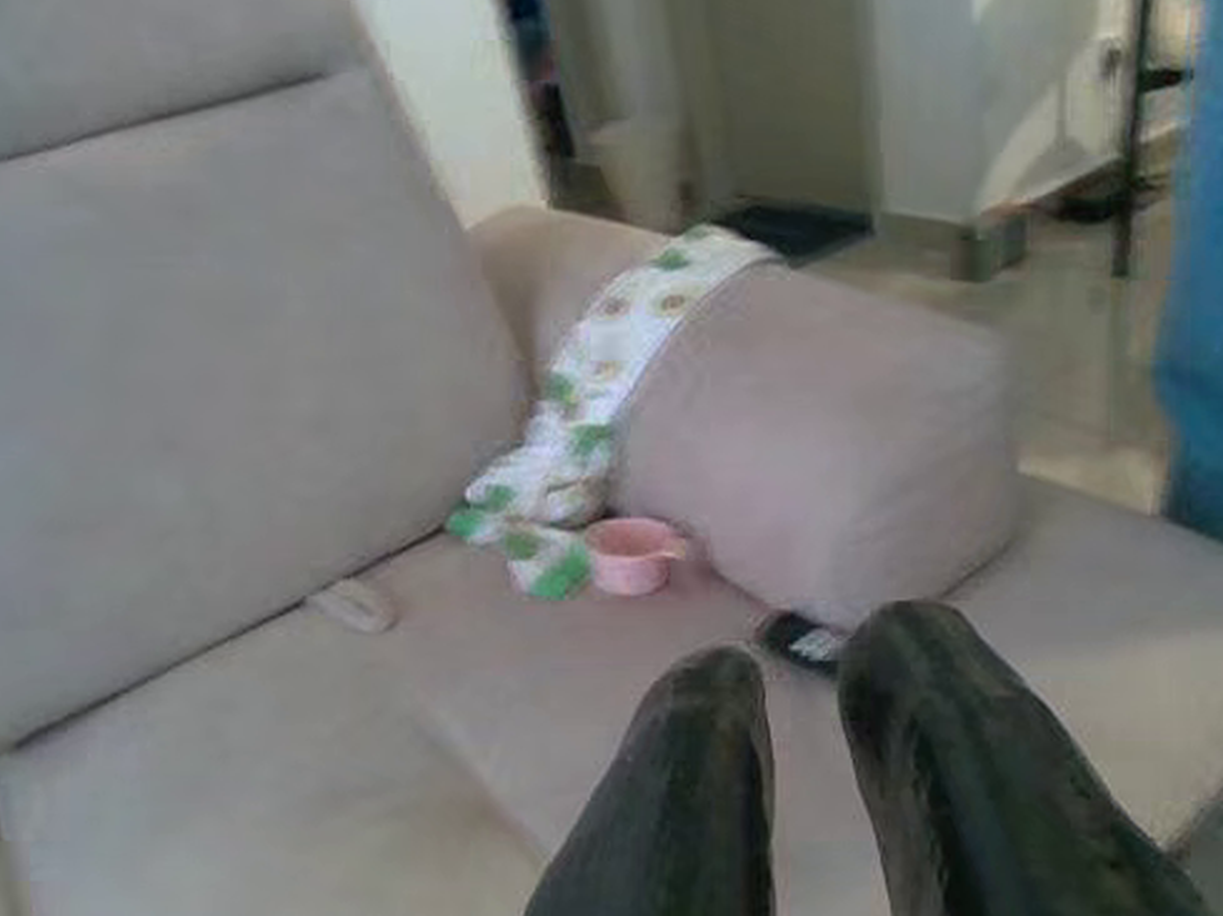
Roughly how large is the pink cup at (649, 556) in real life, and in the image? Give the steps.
True size ≈ 7.7 cm
Edges: (591, 556), (684, 556)
Apparent size = 684 − 591 = 93 px
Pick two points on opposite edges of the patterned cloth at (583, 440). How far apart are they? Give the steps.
True size ≈ 38.0 cm
Edges: (510, 560), (715, 228)
Apparent size = √((715 − 510)² + (560 − 228)²) = 390 px
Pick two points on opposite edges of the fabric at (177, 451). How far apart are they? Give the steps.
True size ≈ 41.3 cm
Edges: (35, 157), (258, 619)
Apparent size = √((258 − 35)² + (619 − 157)²) = 513 px
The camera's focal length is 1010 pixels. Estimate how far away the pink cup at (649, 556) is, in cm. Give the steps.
Distance = focal length × true size ÷ apparent size = 1010 × 7.7 ÷ 93 = 83.6 cm
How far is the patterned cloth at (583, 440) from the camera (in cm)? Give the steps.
Distance = focal length × true size ÷ apparent size = 1010 × 38.0 ÷ 390 = 98.4 cm
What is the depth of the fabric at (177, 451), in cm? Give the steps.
Distance = focal length × true size ÷ apparent size = 1010 × 41.3 ÷ 513 = 81.3 cm
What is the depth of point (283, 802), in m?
0.734
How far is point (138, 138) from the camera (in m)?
0.832
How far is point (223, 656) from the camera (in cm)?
88.4
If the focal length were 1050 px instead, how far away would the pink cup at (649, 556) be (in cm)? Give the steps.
Distance = focal length × true size ÷ apparent size = 1050 × 7.7 ÷ 93 = 86.9 cm
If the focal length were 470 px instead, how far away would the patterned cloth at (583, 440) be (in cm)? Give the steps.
Distance = focal length × true size ÷ apparent size = 470 × 38.0 ÷ 390 = 45.8 cm
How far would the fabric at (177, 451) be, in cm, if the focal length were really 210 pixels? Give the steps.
Distance = focal length × true size ÷ apparent size = 210 × 41.3 ÷ 513 = 16.9 cm
